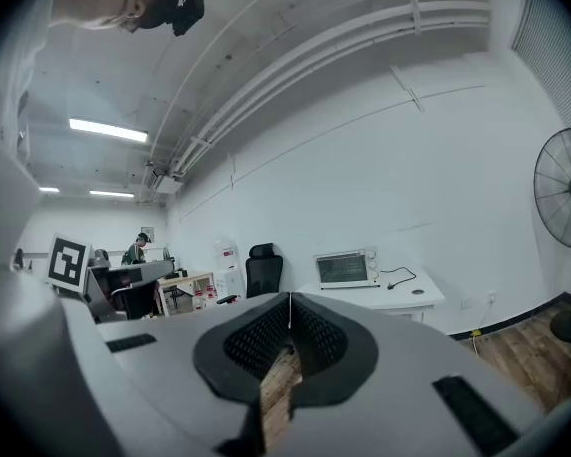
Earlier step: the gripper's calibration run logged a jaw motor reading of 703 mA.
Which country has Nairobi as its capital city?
Kenya
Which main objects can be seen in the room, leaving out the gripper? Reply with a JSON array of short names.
["toaster oven", "office chair", "fan", "person", "desk", "fiducial marker", "ceiling lights", "pipes", "power cord"]
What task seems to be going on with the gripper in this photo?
Unclear; the gripper is holding nothing
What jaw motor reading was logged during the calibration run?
703 mA
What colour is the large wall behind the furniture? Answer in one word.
White
Let me know the depth of the spot at pixel column 341, row 217. Give it in feet. Round it. Tell me briefly.
Somewhere near 4 feet.
